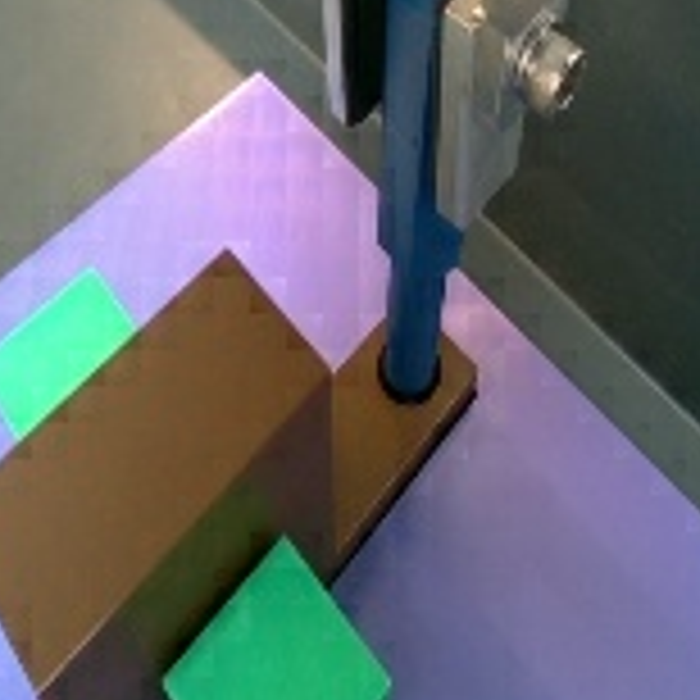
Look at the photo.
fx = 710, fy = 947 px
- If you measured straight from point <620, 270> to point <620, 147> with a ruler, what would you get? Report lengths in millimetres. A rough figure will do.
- 38 mm
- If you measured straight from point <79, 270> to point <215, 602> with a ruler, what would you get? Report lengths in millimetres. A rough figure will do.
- 129 mm
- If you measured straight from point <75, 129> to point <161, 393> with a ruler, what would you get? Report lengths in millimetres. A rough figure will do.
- 243 mm
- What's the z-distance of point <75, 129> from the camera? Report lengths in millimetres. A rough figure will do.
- 336 mm
